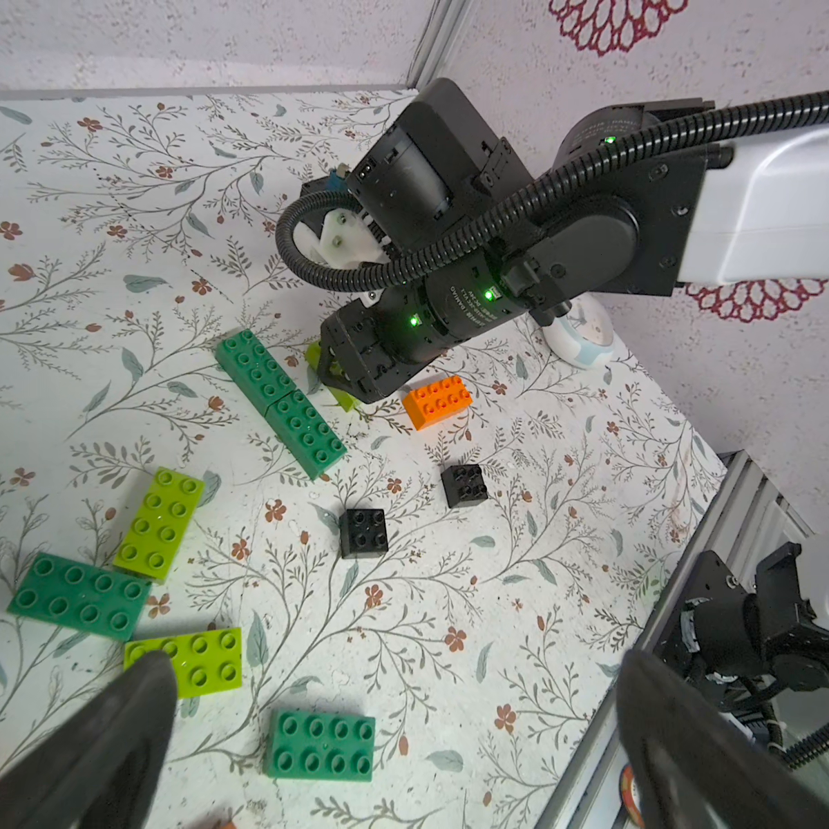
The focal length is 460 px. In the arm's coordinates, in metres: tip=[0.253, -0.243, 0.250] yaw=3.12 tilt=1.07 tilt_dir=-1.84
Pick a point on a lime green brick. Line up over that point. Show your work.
Lime green brick: at (207, 654)
Going straight down, the gripper lands at: (242, 702)
Error right in the picture ≈ -0.026 m
Error up in the picture ≈ 0.022 m
Picture right, in the arm's axes = (cos(yaw), sin(yaw)) = (cos(3.12), sin(3.12)) = (-1.000, 0.022)
Picture up, in the arm's axes = (-sin(yaw), cos(yaw)) = (-0.022, -1.000)
Move = error right × picture right + error up × picture up = -0.026 × (-1.000, 0.022) + 0.022 × (-0.022, -1.000) = (0.026, -0.023) m
Target = tip + move = (0.253, -0.243) + (0.026, -0.023) = (0.279, -0.266) m
Distance to move = √(0.026² + (-0.023)²) = 0.035 m
Already lined up (within 0.02 m)? 0.035 ≥ 0.02, so no
